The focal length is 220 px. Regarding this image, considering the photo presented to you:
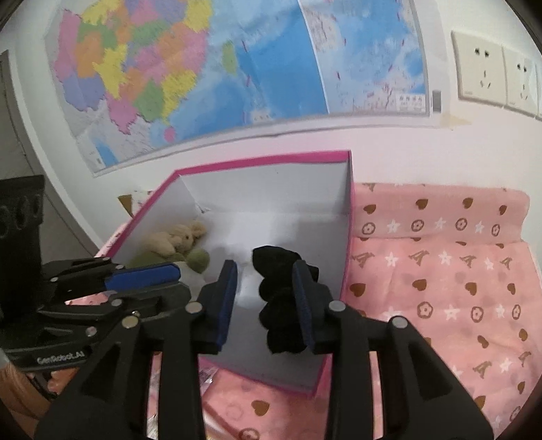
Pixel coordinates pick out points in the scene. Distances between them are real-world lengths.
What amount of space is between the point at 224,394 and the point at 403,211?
319mm

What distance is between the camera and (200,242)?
0.352 m

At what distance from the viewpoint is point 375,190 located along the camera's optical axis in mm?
264

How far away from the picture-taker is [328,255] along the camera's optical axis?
0.866ft

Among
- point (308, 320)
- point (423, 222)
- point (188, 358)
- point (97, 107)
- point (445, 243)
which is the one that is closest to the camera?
point (188, 358)

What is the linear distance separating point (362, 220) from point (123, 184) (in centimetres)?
62.1

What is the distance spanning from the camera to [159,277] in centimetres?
14.3

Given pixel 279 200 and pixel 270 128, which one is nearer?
pixel 270 128

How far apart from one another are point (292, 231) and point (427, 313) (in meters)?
0.217

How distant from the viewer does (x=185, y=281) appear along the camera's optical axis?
0.223 metres

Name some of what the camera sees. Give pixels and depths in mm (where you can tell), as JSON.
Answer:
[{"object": "pink box", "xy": [259, 162], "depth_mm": 283}, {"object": "scrunchie", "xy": [273, 263], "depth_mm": 186}, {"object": "pink patterned bedspread", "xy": [447, 291]}]

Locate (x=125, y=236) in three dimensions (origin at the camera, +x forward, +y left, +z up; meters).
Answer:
(0.262, 0.212, -0.026)

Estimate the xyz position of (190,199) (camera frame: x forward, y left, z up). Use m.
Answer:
(0.386, 0.152, 0.038)

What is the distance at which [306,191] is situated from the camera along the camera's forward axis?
0.964 ft

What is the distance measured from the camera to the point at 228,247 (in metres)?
0.326

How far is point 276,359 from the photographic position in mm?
191

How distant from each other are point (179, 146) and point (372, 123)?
1.044ft

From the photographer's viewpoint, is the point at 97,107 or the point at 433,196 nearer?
the point at 433,196
